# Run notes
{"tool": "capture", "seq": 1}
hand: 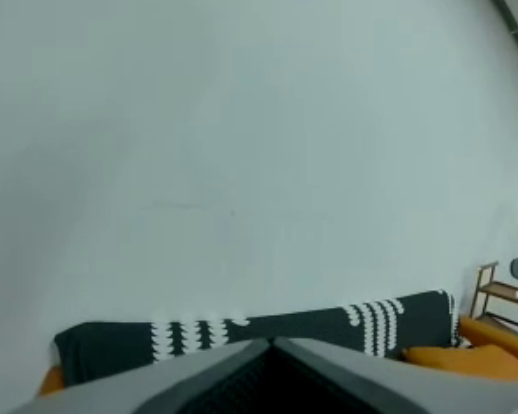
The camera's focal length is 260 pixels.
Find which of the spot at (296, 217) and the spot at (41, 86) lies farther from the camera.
spot at (296, 217)

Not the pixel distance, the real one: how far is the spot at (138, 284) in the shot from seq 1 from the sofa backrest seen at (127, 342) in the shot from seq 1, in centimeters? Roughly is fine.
13

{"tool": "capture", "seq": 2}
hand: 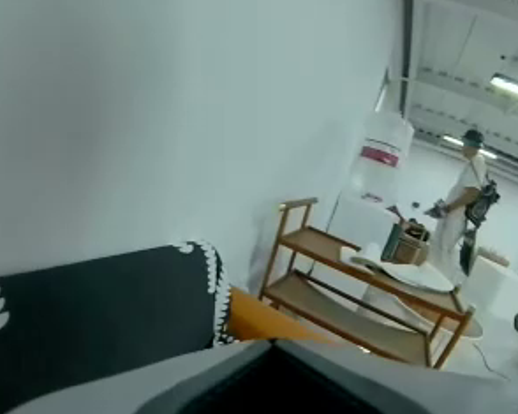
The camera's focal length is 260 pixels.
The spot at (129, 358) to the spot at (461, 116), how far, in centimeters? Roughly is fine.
557

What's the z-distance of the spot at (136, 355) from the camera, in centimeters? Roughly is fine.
43

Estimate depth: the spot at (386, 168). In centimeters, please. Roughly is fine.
126

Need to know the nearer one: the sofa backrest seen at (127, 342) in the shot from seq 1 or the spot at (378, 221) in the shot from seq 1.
sofa backrest seen at (127, 342) in the shot from seq 1

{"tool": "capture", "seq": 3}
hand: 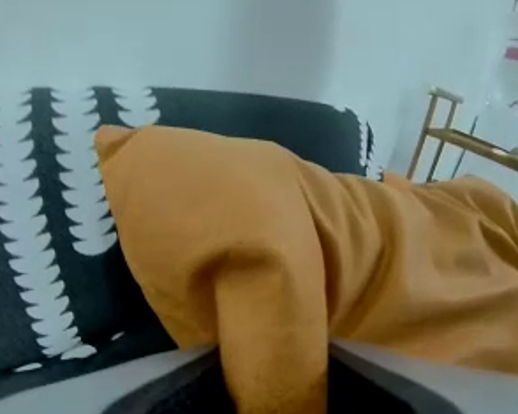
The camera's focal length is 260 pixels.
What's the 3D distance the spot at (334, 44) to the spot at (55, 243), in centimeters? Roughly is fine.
55

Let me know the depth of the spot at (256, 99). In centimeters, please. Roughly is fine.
39

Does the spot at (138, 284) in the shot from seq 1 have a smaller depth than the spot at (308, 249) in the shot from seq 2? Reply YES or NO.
YES

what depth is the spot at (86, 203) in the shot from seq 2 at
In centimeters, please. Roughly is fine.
37

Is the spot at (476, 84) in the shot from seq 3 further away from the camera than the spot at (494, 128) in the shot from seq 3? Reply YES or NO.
YES

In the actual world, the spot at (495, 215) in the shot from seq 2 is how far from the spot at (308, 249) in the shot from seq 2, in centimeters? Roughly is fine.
533

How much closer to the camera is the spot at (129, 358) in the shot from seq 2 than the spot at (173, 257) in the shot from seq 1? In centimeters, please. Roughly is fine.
17

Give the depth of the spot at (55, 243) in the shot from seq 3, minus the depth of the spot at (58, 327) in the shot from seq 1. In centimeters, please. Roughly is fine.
-24

